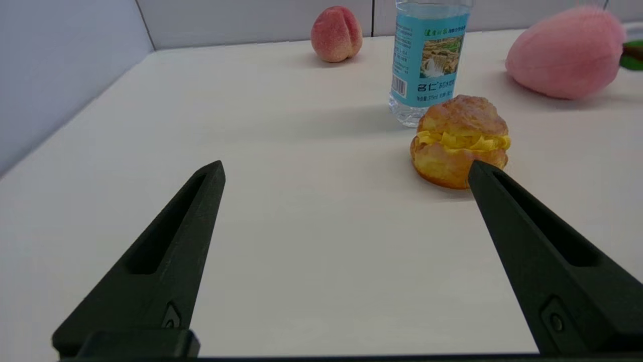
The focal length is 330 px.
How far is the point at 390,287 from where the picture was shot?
0.200 m

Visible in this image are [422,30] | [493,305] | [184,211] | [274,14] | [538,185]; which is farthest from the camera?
[274,14]

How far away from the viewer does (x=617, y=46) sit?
32.6 cm

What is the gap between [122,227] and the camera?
0.827ft

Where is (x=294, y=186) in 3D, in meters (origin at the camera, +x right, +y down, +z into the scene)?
(-0.027, 0.001, 0.279)

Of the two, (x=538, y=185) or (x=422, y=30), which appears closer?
(x=538, y=185)

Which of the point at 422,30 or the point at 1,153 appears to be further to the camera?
the point at 1,153

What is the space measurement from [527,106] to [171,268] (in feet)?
1.335

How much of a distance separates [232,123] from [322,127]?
104 millimetres

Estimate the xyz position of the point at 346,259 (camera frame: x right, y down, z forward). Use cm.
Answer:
(1.4, 5.0, 21.8)

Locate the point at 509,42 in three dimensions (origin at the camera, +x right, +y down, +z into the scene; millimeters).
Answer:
(304, -237, 532)

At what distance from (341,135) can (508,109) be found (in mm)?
192

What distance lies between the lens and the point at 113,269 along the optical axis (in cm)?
7.3

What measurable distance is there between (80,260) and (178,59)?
1.417 ft

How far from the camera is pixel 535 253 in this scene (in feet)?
0.273

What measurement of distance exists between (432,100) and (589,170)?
14.9cm

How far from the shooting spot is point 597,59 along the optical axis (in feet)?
1.072

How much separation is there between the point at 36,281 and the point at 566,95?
51.4 centimetres

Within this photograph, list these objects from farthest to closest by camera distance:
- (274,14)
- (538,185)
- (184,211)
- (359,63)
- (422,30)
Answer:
1. (274,14)
2. (359,63)
3. (422,30)
4. (538,185)
5. (184,211)

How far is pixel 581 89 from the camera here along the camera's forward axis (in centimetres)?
34.8

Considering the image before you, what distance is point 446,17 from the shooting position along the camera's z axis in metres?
0.277

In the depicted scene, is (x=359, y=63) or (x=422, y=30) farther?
(x=359, y=63)

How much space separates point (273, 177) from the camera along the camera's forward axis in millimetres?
290
